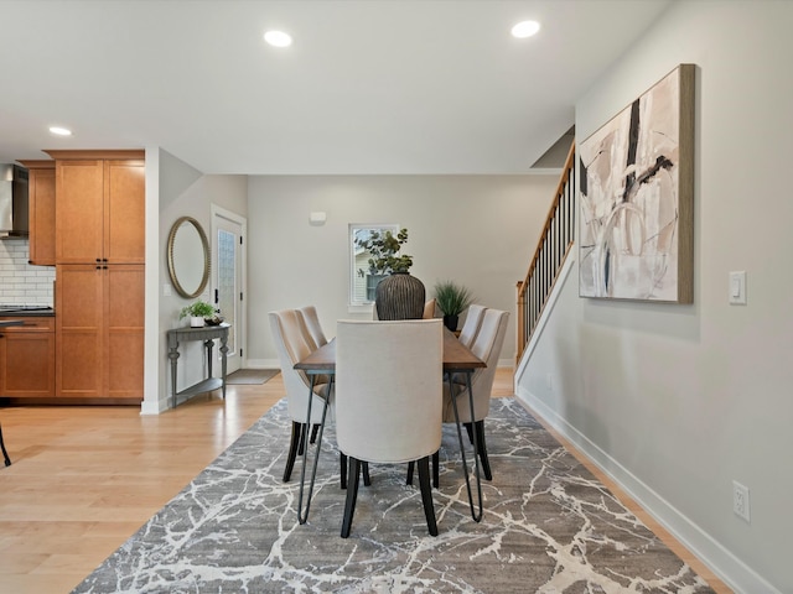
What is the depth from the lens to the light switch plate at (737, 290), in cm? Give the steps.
Opposite edges: (737, 271), (738, 305)
Real size across the view ~ 12.6 cm
Size in pixels = sqrt((738 - 737)**2 + (305 - 271)**2) = 34 px
Focal length ~ 430 px
Distance = focal length * real size / size in pixels = 430 * 12.6 / 34 = 159.4 cm
